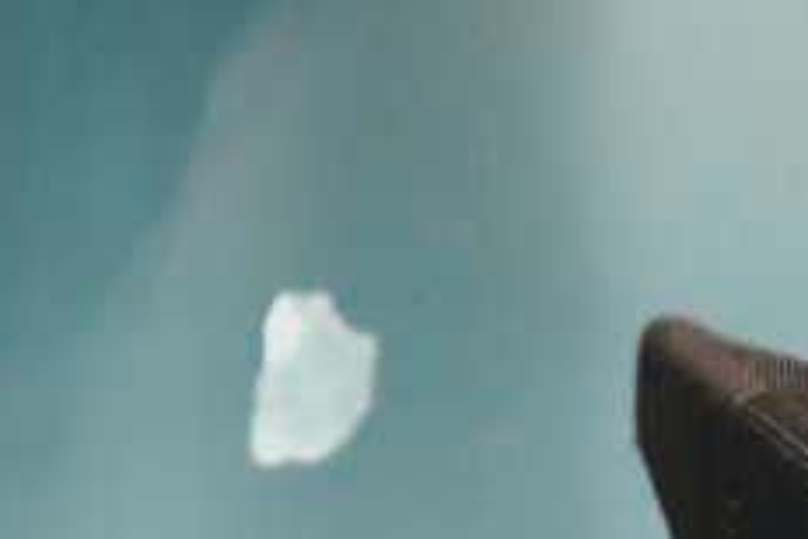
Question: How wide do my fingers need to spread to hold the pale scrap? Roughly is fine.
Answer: 12 millimetres

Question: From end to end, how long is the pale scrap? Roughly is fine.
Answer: 19 millimetres

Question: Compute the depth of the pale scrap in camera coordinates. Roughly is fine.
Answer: 230 millimetres

